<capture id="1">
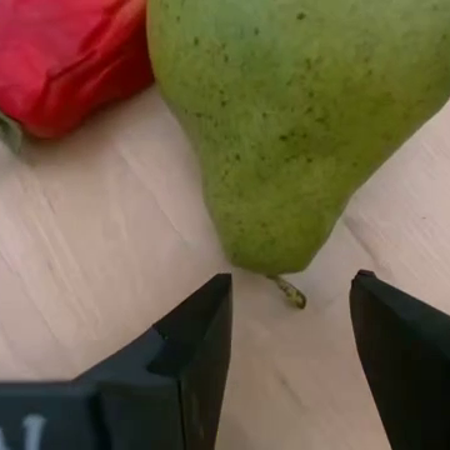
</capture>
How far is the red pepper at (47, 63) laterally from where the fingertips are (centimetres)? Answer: 7.1 left
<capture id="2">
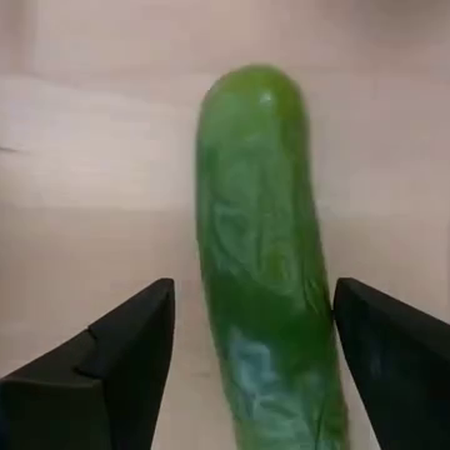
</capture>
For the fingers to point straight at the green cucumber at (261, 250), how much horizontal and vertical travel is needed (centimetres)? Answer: 0.3 right and 1.3 up
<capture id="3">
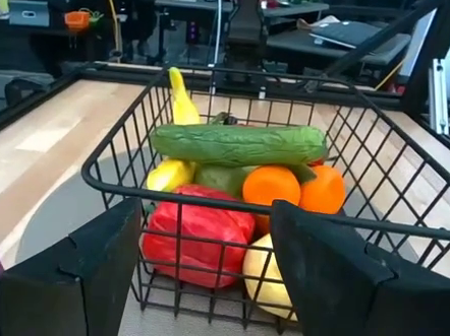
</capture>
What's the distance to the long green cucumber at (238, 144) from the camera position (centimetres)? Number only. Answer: 26.6
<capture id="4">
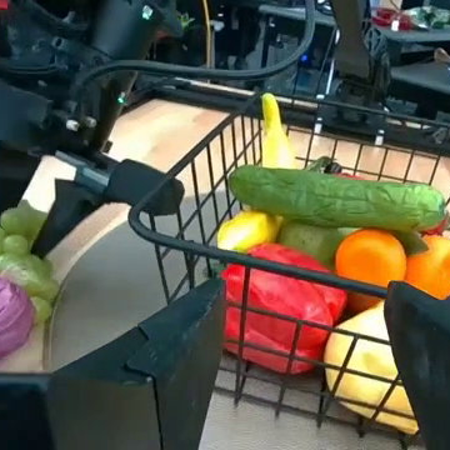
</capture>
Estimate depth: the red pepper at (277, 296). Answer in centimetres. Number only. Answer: 23.4
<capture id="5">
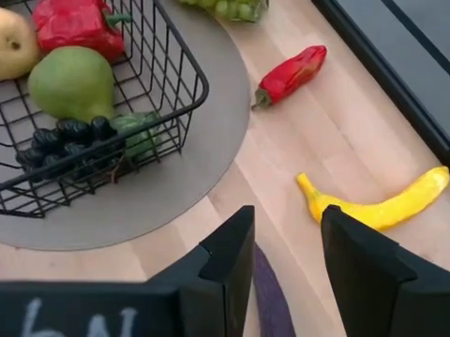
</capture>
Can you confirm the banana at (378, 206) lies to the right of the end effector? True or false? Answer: true
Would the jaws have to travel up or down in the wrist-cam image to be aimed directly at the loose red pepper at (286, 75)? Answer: up
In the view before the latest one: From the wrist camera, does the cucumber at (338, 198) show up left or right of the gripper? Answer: right
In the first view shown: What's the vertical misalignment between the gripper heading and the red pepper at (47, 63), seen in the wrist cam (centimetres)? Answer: 5.9 up
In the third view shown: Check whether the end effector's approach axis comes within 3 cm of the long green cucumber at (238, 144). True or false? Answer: false
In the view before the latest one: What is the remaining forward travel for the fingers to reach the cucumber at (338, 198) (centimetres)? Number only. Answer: 15.3
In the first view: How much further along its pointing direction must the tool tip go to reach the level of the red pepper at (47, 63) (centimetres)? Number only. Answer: 2.8
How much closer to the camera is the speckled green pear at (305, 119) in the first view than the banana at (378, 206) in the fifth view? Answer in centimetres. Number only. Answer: 25.7
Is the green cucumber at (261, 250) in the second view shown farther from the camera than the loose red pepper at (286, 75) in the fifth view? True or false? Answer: false
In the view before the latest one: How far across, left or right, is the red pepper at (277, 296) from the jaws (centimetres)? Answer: 0.7 left
